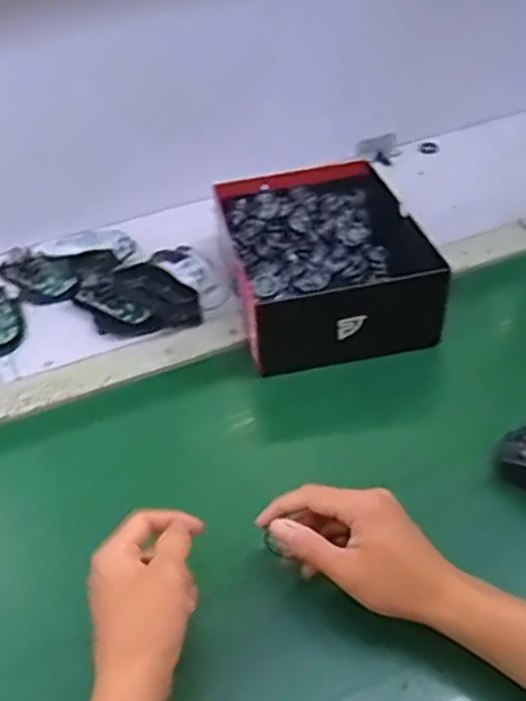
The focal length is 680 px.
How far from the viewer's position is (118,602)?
0.399m

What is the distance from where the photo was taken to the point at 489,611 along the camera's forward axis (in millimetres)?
432

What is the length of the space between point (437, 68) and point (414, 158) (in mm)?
323

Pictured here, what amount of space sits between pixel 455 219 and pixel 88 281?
0.486 meters

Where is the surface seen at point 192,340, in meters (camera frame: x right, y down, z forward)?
(-0.076, -0.010, 0.721)

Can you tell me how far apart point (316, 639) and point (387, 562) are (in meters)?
0.085

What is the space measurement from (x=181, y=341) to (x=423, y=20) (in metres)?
0.730

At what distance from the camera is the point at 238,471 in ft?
1.975

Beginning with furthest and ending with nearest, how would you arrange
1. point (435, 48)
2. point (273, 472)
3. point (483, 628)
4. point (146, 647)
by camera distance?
1. point (435, 48)
2. point (273, 472)
3. point (483, 628)
4. point (146, 647)

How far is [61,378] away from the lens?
2.223 feet

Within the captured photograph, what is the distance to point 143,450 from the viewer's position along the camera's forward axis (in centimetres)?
60.3

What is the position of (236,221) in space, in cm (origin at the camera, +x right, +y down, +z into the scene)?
(-3.2, -14.4, 77.0)

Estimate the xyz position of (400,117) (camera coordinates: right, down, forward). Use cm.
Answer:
(25.4, -43.5, 131.6)

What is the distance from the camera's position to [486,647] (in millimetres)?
434

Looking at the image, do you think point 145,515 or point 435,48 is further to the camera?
point 435,48

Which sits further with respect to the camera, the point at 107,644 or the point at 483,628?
the point at 483,628

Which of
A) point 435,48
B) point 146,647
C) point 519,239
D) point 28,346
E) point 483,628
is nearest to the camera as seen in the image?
point 146,647

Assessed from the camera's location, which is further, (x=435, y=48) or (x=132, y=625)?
(x=435, y=48)

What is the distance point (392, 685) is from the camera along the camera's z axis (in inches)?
17.89

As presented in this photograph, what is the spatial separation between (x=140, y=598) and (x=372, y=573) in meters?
0.153

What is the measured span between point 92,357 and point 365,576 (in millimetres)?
371

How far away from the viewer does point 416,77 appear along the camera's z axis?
1227 mm

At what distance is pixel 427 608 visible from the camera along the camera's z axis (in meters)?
0.441
